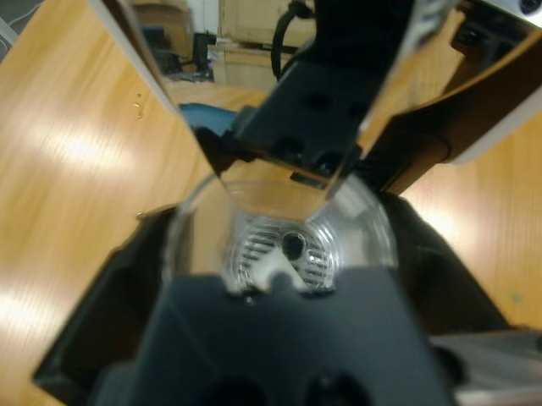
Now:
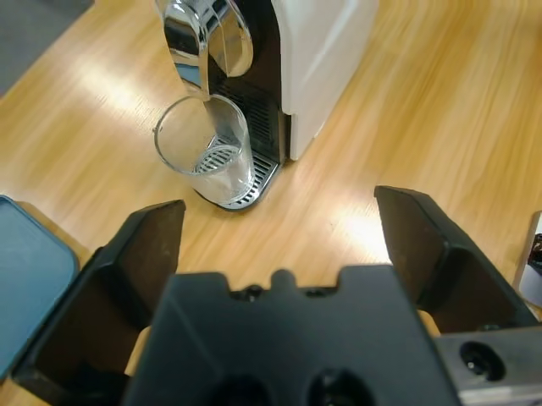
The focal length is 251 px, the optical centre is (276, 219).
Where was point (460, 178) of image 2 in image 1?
out of view
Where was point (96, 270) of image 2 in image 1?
on the gripper
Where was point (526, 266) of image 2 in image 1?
out of view
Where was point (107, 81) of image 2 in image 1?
[47, 158]
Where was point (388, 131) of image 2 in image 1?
hidden
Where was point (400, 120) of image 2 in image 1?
hidden
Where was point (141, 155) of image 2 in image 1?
hidden
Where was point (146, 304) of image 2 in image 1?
on the gripper
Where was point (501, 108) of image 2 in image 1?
out of view
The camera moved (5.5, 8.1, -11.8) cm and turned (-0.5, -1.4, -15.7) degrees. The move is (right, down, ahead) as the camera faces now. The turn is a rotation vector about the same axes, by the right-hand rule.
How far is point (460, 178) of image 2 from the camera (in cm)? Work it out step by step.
In image 1: out of view, so can't triangulate
Estimated depth ~ 29.9 cm
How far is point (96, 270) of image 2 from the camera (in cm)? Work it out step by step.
In image 1: it moves with the camera, so can't triangulate
Estimated depth ~ 7.2 cm
